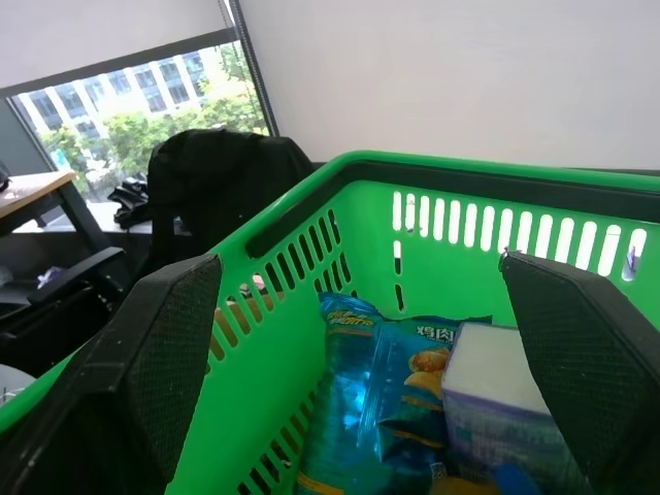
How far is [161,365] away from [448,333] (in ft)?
0.745

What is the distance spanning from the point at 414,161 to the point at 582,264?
12.8 centimetres

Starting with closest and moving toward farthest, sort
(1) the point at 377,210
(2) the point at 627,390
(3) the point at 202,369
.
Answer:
(2) the point at 627,390, (3) the point at 202,369, (1) the point at 377,210

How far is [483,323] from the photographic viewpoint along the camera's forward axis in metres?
0.267

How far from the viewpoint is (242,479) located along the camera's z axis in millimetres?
260

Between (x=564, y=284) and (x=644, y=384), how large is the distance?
0.076ft

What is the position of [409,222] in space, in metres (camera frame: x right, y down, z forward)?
(0.062, -0.021, 0.317)

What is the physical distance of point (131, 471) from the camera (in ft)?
0.212

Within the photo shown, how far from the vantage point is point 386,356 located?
26.0 centimetres

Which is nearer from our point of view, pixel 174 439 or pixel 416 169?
pixel 174 439

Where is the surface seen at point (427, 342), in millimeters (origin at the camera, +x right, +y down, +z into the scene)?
(63, 61, 262)

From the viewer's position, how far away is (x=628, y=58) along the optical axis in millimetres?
529

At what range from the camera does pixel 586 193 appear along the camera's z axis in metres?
0.231

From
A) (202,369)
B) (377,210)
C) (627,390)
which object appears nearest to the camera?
(627,390)

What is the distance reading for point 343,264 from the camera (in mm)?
345

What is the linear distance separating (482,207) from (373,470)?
179 millimetres

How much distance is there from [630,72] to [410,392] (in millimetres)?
562

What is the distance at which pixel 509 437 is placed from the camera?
0.695ft

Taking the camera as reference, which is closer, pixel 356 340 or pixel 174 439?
pixel 174 439

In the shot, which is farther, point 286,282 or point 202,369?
point 286,282

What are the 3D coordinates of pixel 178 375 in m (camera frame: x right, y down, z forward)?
(-0.028, 0.024, 0.075)

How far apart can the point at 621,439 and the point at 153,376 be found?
7.7 centimetres

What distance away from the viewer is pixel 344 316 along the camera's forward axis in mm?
292
